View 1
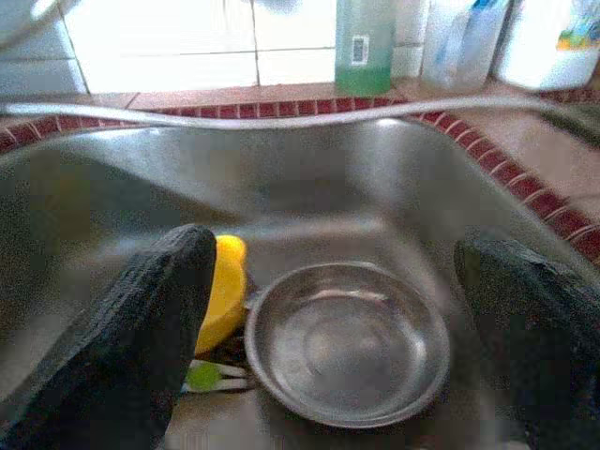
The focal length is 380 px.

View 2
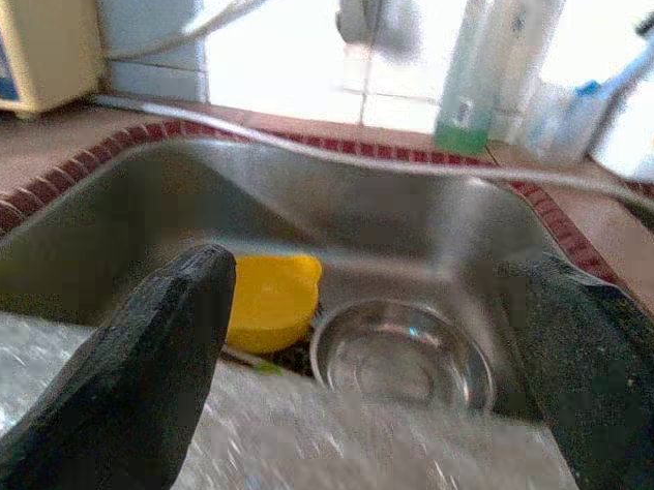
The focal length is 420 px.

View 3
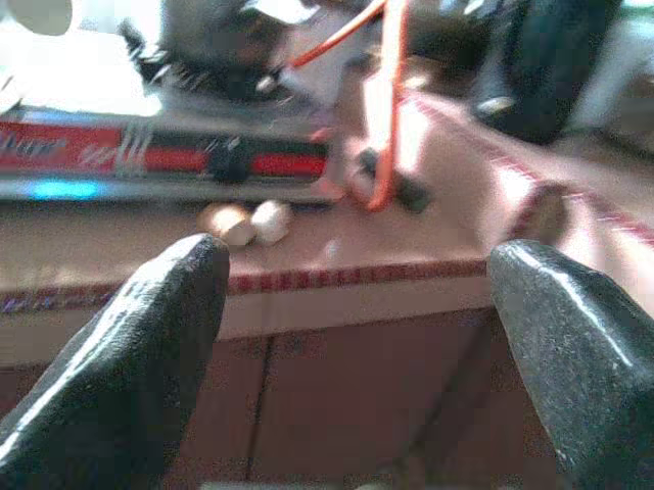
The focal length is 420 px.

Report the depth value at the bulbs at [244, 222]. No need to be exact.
41 cm
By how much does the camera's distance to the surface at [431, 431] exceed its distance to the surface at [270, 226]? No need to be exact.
40 cm
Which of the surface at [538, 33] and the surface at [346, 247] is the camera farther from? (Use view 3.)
the surface at [538, 33]
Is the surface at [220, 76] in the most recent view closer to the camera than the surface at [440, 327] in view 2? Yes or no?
no
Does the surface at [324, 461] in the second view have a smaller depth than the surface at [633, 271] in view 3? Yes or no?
yes
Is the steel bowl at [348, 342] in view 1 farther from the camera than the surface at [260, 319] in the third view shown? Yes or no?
no
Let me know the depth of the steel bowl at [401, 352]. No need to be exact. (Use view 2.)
40 cm
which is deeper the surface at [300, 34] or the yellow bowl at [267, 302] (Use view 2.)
the surface at [300, 34]
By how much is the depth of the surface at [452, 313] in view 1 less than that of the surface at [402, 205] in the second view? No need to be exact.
12 cm
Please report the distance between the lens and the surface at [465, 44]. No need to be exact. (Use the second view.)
40 cm
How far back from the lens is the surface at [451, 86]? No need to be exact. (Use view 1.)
38 cm
